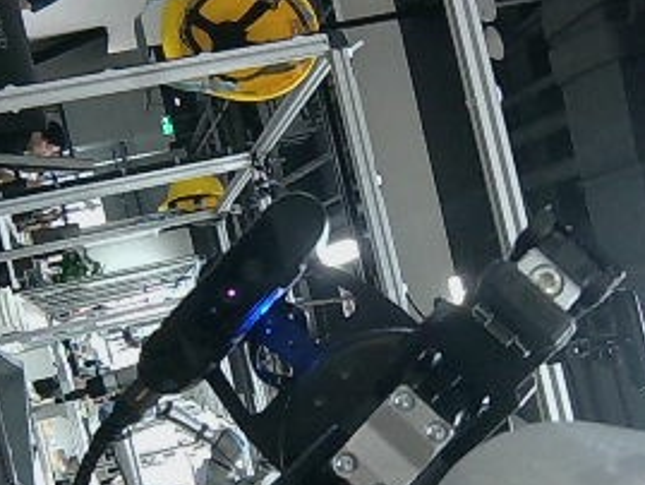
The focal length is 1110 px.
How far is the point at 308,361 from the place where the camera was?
0.355m

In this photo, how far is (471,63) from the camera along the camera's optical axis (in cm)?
137.2

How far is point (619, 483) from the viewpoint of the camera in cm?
13.6

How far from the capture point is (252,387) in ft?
1.307

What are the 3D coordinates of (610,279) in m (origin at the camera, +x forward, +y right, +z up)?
(0.277, 0.072, -0.009)

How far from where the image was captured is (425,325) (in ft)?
0.970

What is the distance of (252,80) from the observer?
77.45 inches

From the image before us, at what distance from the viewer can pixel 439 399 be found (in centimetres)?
28.8

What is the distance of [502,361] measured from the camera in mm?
283

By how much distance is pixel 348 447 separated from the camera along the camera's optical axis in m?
0.285

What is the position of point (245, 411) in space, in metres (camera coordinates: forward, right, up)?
(0.368, -0.026, -0.056)

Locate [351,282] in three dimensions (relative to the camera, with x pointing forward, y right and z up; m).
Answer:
(0.372, 0.010, -0.013)
